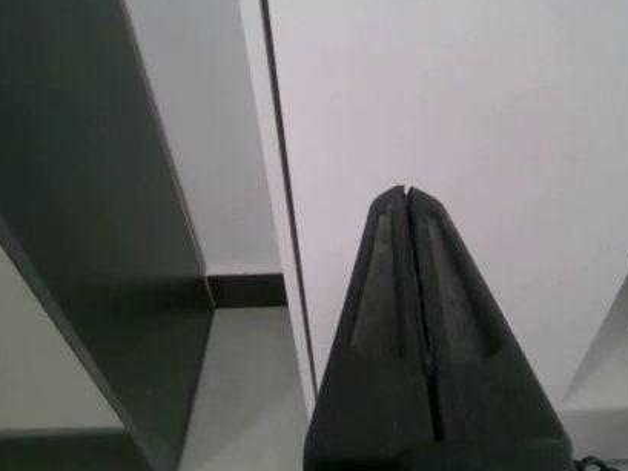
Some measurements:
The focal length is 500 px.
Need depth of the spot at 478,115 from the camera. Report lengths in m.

The depth is 0.271 m.

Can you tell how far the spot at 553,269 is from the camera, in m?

The depth is 0.355 m.

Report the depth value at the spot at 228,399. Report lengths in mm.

Around 695 mm.

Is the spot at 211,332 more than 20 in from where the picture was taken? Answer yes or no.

Yes.

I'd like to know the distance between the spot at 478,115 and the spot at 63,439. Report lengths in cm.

It comes to 52.6 cm.

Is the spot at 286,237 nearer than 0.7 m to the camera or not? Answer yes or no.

Yes.

